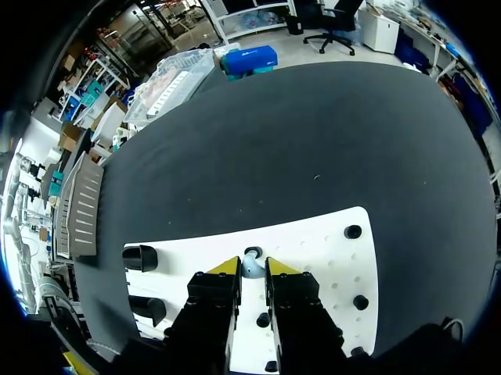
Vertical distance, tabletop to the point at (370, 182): 0.0 centimeters
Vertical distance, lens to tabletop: 14.3 centimeters
